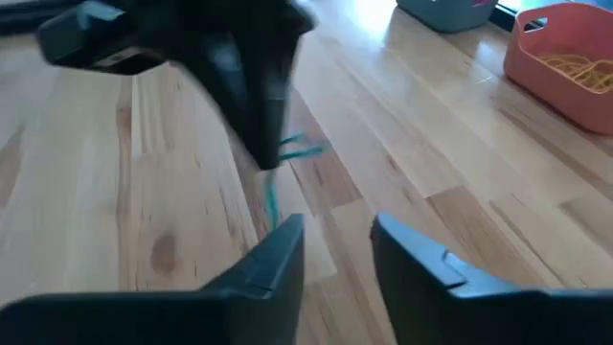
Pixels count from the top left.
<question>To end up at the orange tub at (576, 33), should the teal basket at (452, 15) be nudged left or right?
1: left
2: right</question>
<answer>2</answer>
<question>Along the gripper's pointing axis, does a displacement of 10cm bring the fingertips beyond the plane level with the orange tub at (576, 33)?
1: No
2: Yes</question>
<answer>1</answer>
<question>Would the gripper's fingertips pass the teal basket at (452, 15) on a forward move of 27cm?
1: No
2: Yes</question>
<answer>1</answer>
